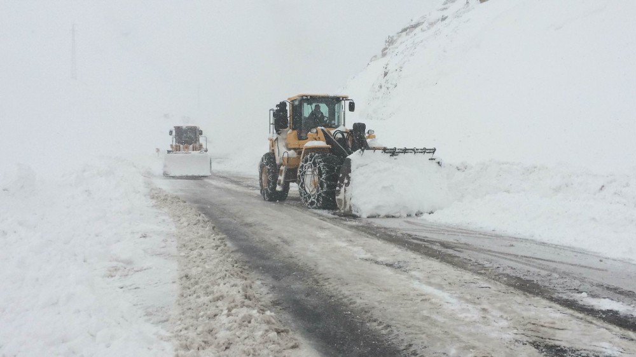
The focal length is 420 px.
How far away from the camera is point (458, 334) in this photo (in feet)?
9.61

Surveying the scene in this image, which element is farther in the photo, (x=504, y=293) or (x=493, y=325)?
(x=504, y=293)

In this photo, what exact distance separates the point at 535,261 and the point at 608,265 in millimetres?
776

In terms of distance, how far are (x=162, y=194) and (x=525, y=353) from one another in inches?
397

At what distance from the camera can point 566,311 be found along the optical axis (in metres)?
3.34

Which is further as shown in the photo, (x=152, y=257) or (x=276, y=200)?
(x=276, y=200)

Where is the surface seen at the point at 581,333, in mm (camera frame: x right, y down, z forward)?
(1847, 1085, 2939)

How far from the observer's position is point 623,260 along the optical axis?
5020mm

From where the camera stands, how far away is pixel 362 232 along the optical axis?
6.44 metres

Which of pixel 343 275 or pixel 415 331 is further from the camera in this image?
pixel 343 275

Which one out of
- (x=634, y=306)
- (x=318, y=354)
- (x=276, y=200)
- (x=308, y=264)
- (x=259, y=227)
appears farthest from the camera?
(x=276, y=200)

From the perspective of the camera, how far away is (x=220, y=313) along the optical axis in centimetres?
326

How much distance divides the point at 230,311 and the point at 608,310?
3.03 meters

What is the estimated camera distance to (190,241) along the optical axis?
5.67 m

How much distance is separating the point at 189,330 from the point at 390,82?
26.2 m

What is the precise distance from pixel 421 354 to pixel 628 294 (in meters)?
2.43

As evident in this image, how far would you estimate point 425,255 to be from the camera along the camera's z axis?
202 inches

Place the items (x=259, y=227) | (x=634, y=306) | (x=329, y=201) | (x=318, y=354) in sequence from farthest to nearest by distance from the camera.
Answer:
(x=329, y=201) > (x=259, y=227) > (x=634, y=306) > (x=318, y=354)

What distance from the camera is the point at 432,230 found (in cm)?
677

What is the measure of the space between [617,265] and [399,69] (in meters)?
24.5

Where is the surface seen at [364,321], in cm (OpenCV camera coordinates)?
(35, 109, 320)

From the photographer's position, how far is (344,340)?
2916mm

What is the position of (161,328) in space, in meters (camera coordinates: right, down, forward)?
(-1.14, 1.10, 3.07)
